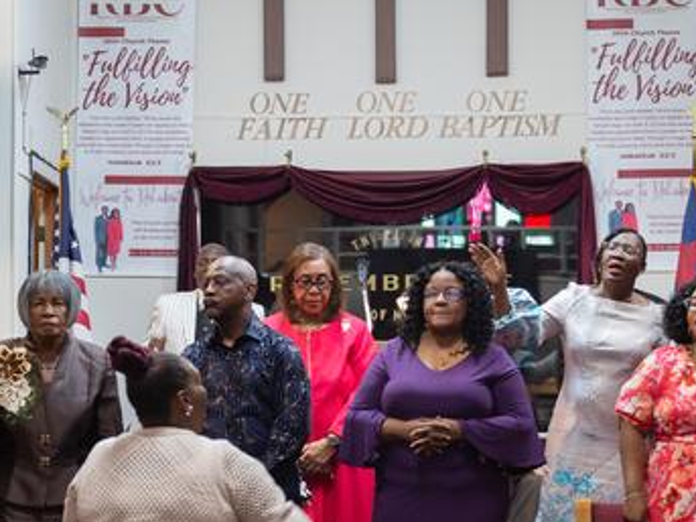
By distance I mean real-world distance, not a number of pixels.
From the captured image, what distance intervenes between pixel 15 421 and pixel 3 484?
0.72 feet

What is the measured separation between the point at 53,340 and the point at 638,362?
2.02 meters

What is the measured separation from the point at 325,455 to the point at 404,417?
43cm

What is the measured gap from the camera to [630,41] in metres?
12.6

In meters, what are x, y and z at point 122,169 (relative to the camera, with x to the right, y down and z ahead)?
(-1.46, -0.59, 12.68)

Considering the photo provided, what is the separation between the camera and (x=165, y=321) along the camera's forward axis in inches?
329

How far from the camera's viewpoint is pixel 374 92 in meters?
12.8

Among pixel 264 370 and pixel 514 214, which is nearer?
pixel 264 370

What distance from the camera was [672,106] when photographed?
12.5m

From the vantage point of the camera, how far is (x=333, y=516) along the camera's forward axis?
6830 millimetres

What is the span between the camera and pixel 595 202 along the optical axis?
1242 centimetres

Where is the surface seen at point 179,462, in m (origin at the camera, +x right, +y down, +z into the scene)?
(-0.38, 0.45, 4.35)

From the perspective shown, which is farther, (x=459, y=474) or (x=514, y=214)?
(x=514, y=214)

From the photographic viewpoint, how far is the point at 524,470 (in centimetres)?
593

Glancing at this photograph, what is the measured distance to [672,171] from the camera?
12404 mm

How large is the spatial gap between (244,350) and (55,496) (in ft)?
2.62

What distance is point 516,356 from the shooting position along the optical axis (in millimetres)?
7366

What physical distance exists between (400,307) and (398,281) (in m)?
3.01

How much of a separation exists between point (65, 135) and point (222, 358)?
657cm

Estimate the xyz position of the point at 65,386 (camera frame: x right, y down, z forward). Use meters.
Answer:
(-0.91, 0.41, 6.30)

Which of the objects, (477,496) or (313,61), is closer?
(477,496)
